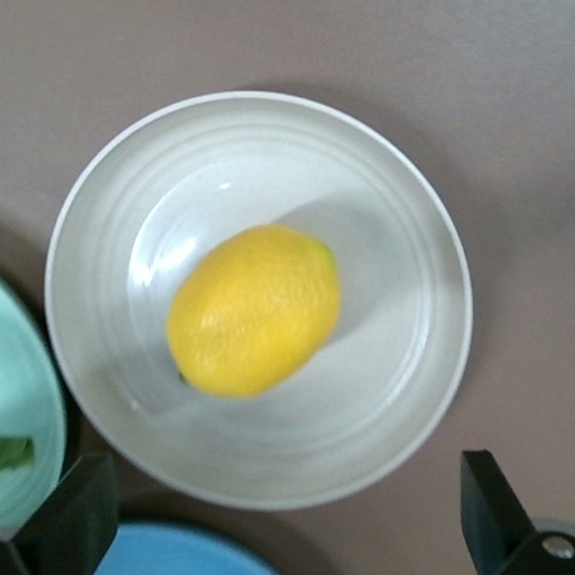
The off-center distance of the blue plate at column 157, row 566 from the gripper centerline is 0.08 m to the left.
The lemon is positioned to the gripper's left.
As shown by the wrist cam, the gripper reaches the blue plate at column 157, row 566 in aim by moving down.
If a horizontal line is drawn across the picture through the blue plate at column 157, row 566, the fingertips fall above it.
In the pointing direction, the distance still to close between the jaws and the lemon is 0.07 m.
